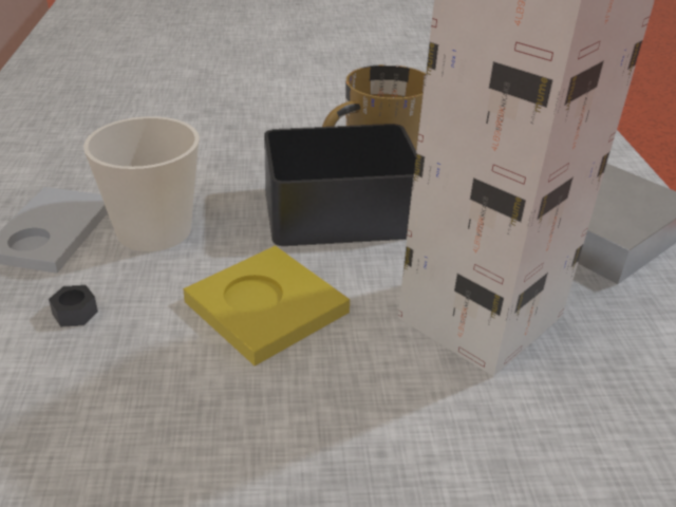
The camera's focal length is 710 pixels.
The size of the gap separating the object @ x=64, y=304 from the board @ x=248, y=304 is 0.056 metres.
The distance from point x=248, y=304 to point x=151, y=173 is 0.109 metres.
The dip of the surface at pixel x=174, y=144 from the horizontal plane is 80°.
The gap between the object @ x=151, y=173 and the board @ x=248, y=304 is 0.057 metres.
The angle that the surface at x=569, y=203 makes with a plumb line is 0°.
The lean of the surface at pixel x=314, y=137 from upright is 0°.
